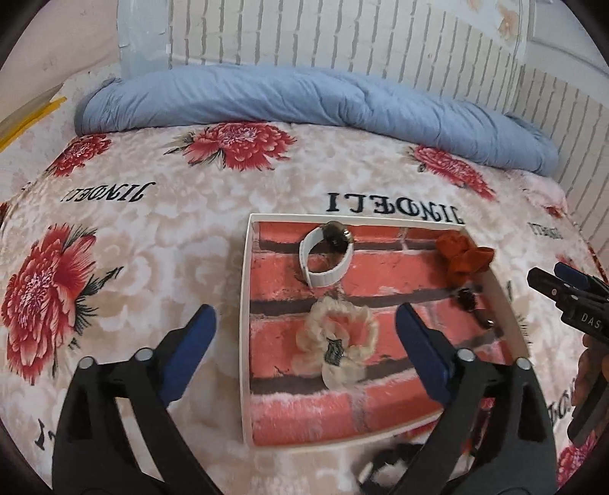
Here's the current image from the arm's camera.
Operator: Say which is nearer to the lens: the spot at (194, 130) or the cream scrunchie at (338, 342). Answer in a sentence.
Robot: The closer one is the cream scrunchie at (338, 342).
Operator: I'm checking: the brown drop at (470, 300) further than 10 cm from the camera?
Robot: yes
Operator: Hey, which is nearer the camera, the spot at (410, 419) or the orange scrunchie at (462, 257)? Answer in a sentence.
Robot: The nearer one is the spot at (410, 419).
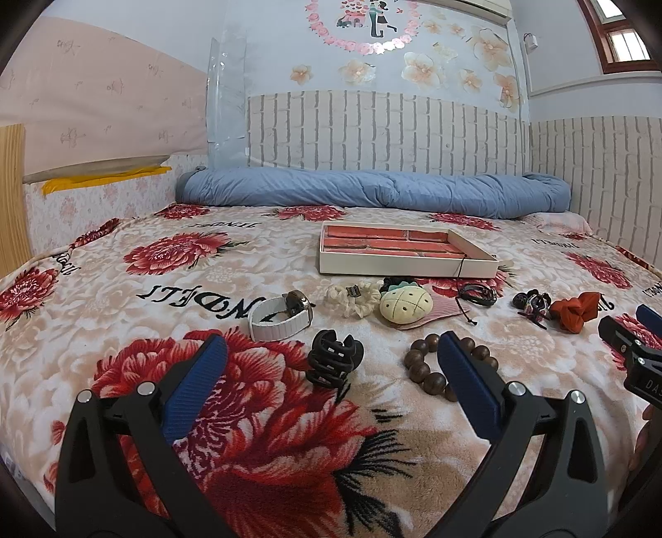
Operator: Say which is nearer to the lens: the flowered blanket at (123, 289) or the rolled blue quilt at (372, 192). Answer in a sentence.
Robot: The closer one is the flowered blanket.
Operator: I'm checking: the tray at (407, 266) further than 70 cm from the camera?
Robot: no
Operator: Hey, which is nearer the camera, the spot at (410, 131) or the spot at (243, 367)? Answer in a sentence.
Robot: The nearer one is the spot at (243, 367).
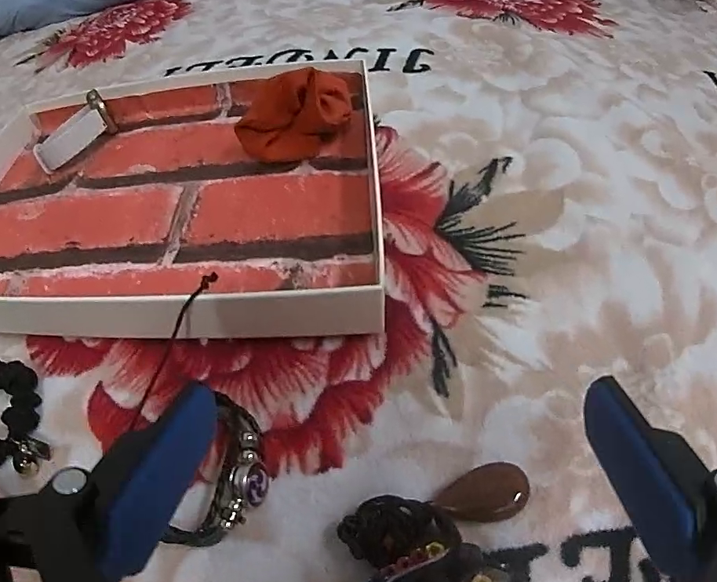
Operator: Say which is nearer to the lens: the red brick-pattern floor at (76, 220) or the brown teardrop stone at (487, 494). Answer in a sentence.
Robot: The closer one is the brown teardrop stone.
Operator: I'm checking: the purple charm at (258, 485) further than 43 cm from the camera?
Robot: no
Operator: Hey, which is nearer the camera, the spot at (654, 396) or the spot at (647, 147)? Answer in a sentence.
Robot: The nearer one is the spot at (654, 396).
